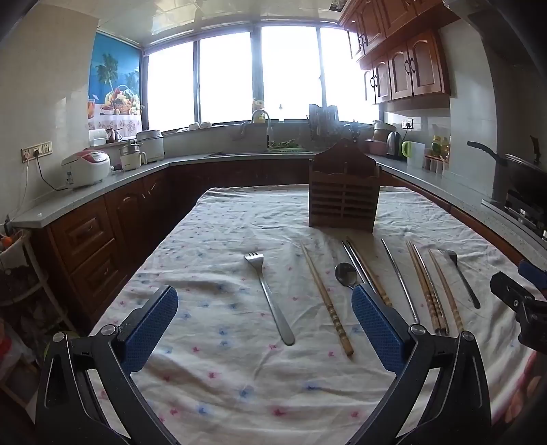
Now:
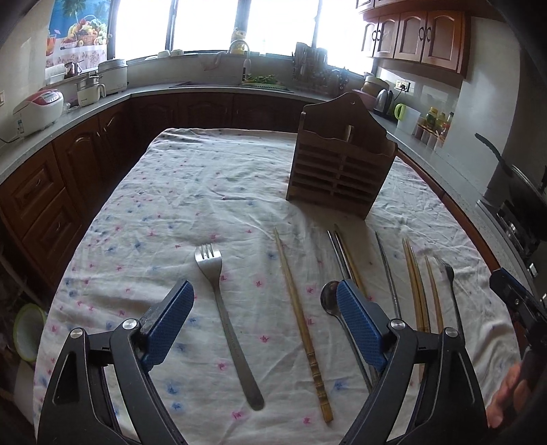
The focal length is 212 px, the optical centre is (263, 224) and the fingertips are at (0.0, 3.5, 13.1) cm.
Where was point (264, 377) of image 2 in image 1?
[295, 322]
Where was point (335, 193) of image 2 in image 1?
[344, 214]
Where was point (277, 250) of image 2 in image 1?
[303, 253]
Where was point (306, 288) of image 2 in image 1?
[325, 271]
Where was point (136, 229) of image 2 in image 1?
[198, 246]
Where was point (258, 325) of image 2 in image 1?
[290, 291]
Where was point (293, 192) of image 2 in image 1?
[313, 219]
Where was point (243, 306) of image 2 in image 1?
[279, 282]
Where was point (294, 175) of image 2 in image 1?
[312, 206]
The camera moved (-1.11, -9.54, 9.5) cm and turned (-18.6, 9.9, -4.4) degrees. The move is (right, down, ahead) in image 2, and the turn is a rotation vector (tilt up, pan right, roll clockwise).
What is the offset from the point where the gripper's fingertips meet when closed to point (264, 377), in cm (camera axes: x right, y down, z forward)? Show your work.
In image 1: (295, 322)
Lens distortion: too large to triangulate
Estimated depth ≈ 14.5 cm
Right of the camera ≈ 0.1 cm
Down from the camera ≈ 12.9 cm
Offset = (right, down, depth) - fingertips = (0.1, 12.9, 14.5) - (0.0, 3.5, 13.1) = (0.1, 9.4, 1.4) cm
Between the fingers? no
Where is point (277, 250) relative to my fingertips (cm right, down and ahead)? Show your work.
In image 1: (303, 253)
Lens distortion: small
Without the rotation = (303, 253) rotated by (18.6, -9.9, 4.4) degrees = (266, 185)
Shift in y = 185 - 250 = -65 px
Pixels from centre = 185 - 224 = -39 px
Depth = (focal length * move down - pixels from centre * move ahead) / shift = (212 * (-9.54) - (-39) * 9.5) / (-65) = (-2022.48 - (-370.5)) / (-65) = -1651.98 / (-65) = 25.4 cm
Right of the camera = (x - centre x) * depth / focal length = (277 - 263) * 25.4 / 212 = 1.7 cm
Down from the camera = (y - centre y) * depth / focal length = (250 - 224) * 25.4 / 212 = 3.1 cm
Offset = (right, down, depth) - fingertips = (1.7, 3.1, 25.4) - (0.0, 3.5, 13.1) = (1.7, -0.4, 12.3) cm
Between the fingers? no
